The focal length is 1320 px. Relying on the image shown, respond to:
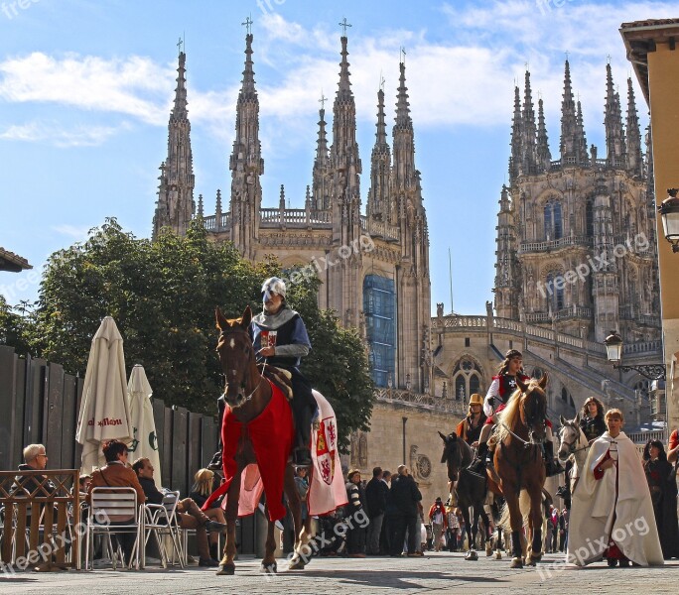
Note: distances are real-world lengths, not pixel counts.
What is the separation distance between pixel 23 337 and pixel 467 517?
20000 mm

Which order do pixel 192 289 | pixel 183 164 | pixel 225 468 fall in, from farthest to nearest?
pixel 183 164 → pixel 192 289 → pixel 225 468

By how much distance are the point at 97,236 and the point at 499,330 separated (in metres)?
41.3

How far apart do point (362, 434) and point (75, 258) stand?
69.3 feet

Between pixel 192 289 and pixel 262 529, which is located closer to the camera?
pixel 262 529

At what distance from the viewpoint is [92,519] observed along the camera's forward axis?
1312 centimetres

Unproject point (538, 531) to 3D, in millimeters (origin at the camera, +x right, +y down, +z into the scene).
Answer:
(1982, 2328, 13102)

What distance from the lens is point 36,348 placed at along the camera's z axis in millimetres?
34219

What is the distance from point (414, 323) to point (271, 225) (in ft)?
27.0

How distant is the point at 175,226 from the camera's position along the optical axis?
55.9m

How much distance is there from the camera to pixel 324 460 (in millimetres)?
11633

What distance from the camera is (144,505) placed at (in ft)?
42.9

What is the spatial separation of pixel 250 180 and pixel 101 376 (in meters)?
40.1

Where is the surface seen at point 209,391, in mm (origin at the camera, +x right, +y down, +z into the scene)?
(-3225, 2335, 32750)

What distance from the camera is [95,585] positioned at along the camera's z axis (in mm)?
8867

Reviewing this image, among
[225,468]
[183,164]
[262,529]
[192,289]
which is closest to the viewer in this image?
[225,468]

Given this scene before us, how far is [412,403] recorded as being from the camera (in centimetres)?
5747

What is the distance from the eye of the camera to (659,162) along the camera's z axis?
2486 centimetres

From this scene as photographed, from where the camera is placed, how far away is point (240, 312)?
114ft

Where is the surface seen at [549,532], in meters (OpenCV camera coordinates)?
(5.55, 6.20, 34.75)

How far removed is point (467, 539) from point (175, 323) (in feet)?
58.8

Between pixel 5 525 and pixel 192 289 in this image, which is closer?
pixel 5 525

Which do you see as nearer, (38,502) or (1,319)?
(38,502)
